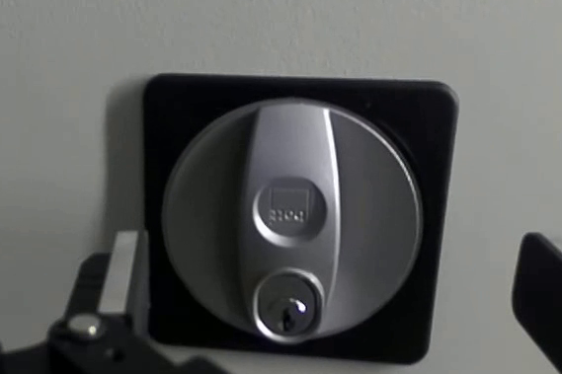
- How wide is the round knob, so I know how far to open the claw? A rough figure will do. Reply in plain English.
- Looks like 3 inches.
